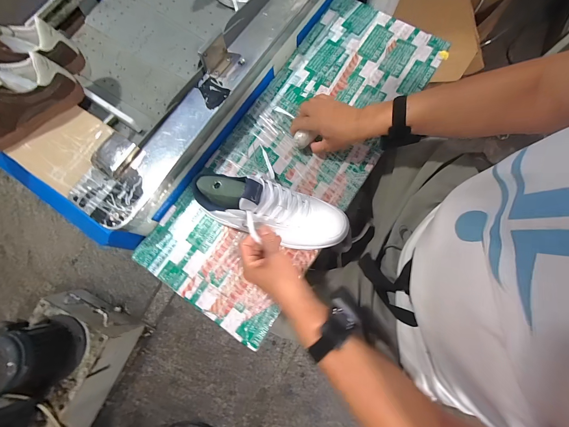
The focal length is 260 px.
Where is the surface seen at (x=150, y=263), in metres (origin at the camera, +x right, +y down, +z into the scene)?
(-0.274, 0.102, 0.525)

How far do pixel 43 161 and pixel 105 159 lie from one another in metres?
0.14

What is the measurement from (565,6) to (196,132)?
2141mm

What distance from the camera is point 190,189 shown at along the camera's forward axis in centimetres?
56.1

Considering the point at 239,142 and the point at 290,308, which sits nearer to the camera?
the point at 290,308

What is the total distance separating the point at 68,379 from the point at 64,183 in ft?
2.61

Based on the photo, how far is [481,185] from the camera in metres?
0.32

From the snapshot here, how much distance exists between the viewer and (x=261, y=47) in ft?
1.83

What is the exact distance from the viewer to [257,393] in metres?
1.08

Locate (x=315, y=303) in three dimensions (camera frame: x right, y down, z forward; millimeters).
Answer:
(46, 131, 375)

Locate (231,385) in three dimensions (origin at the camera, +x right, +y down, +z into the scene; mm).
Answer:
(-225, 726, 1085)

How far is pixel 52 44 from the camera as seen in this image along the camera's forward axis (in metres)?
0.49

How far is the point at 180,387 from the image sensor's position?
108.5 centimetres

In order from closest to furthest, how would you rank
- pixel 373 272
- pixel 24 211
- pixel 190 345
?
1. pixel 373 272
2. pixel 190 345
3. pixel 24 211

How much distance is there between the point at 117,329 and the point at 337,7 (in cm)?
129.4

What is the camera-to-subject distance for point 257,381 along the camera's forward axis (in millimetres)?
1094

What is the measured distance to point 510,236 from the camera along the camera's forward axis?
10.67 inches

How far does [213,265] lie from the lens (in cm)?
52.4

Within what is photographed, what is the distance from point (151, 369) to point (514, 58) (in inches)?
101.90

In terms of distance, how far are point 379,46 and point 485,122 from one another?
1.256 feet

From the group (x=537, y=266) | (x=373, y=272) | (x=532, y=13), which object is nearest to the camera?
(x=537, y=266)

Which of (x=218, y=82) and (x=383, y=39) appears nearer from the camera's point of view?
(x=218, y=82)

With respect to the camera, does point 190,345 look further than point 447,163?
Yes
